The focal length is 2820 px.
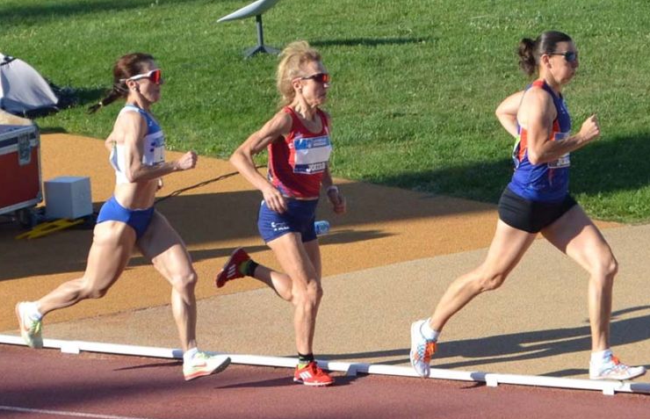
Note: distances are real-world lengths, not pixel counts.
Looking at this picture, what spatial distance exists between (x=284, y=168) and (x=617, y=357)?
224 cm

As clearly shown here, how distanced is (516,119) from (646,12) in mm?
28960

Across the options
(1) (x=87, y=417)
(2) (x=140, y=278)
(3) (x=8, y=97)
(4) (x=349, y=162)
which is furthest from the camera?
(3) (x=8, y=97)

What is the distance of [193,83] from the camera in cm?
3867

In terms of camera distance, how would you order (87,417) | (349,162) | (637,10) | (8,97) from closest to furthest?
(87,417), (349,162), (8,97), (637,10)

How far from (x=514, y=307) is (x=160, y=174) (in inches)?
171

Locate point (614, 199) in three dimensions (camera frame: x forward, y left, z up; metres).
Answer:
(25.32, -2.60, 0.09)

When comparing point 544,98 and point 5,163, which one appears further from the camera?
point 5,163

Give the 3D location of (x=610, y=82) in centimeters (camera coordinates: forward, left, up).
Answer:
(3602, -364, 163)

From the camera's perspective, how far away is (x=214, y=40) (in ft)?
144

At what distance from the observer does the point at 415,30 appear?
4353 cm

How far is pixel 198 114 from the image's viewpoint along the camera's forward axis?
3517 cm

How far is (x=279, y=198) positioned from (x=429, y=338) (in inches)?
54.4

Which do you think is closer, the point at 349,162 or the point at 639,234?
the point at 639,234

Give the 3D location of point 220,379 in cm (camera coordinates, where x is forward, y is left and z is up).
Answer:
(1569, 58, -95)

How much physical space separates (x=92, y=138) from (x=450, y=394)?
61.0ft

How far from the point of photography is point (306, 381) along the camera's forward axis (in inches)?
602

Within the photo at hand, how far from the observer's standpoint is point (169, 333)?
58.2 feet

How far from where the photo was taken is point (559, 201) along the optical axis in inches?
595

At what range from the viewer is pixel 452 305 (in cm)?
1550

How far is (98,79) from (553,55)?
26.0 metres

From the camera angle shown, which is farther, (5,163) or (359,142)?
(359,142)

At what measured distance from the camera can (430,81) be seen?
37089 mm
